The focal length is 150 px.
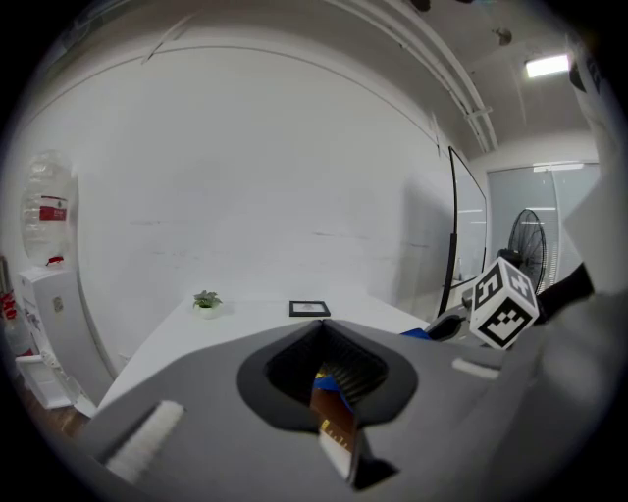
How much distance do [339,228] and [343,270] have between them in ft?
0.681

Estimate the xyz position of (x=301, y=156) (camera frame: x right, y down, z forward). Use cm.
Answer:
(-6.3, -41.2, 58.9)

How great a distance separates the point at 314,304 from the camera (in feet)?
1.985

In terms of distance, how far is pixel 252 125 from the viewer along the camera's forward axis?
1.621ft

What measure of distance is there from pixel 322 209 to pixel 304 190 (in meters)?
0.114

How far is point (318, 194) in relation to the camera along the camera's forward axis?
638 mm

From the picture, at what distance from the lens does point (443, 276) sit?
1.210m

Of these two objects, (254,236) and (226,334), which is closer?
(226,334)

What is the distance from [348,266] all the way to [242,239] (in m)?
0.508

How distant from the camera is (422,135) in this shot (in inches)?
36.53

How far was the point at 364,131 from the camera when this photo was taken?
700mm

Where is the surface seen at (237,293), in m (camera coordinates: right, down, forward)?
(-0.319, 0.183, 0.549)

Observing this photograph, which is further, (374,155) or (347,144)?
(374,155)

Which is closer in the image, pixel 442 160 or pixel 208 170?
pixel 208 170

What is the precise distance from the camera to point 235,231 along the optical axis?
1.735 feet

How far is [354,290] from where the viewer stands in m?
0.768

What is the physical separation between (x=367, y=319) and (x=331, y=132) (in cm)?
87.4

